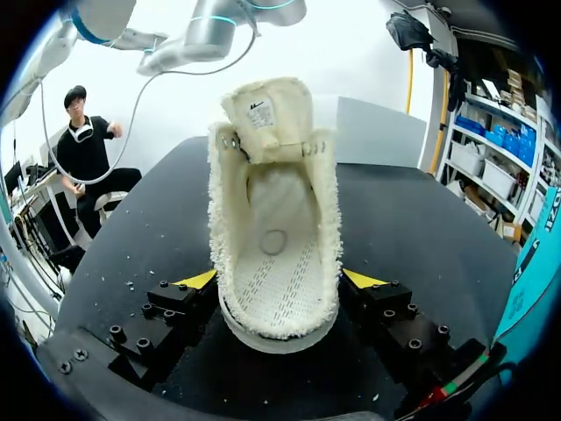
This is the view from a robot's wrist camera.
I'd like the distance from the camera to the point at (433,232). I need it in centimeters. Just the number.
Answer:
18.1
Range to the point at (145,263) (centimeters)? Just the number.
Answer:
12.9
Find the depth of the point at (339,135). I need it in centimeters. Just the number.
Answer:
33.7
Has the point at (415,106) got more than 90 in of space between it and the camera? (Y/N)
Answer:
N
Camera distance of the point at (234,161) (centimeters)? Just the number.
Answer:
13.3
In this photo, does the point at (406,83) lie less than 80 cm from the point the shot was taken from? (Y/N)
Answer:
N
